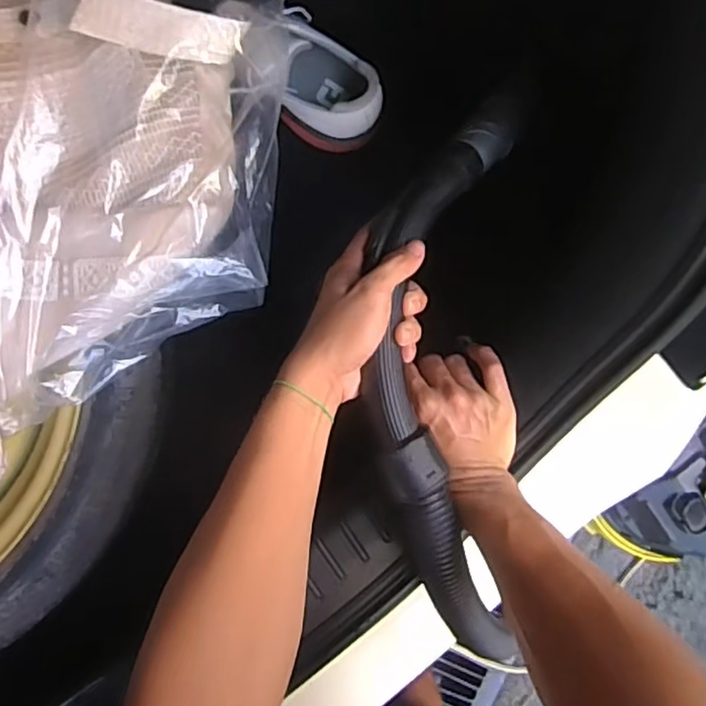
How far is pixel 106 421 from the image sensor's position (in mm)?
555

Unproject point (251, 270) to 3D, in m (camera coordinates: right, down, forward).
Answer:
(-0.084, -0.068, 0.527)

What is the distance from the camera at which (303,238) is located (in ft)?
2.633

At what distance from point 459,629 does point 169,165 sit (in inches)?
18.14

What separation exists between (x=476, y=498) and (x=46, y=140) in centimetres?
43.8

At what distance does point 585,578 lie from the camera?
1.292 feet

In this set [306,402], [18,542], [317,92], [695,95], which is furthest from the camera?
[317,92]

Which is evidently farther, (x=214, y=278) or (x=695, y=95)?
(x=214, y=278)

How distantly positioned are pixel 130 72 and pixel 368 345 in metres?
0.308

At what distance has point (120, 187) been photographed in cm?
51.9

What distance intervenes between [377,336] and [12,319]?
0.297 meters

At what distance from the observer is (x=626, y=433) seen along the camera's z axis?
56.6 centimetres

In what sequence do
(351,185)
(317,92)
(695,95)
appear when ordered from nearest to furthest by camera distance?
(695,95) < (317,92) < (351,185)

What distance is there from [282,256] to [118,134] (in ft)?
1.027

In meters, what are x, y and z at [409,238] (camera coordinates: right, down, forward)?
(0.042, -0.085, 0.473)

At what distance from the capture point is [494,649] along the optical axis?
53.2 cm

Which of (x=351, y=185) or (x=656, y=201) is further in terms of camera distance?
(x=351, y=185)

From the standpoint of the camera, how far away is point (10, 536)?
565mm

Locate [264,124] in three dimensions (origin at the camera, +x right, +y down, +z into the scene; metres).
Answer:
(-0.078, -0.200, 0.558)

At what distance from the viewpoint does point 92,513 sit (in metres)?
0.566

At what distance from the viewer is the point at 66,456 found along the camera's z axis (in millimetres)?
564

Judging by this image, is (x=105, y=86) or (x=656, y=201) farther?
(x=105, y=86)
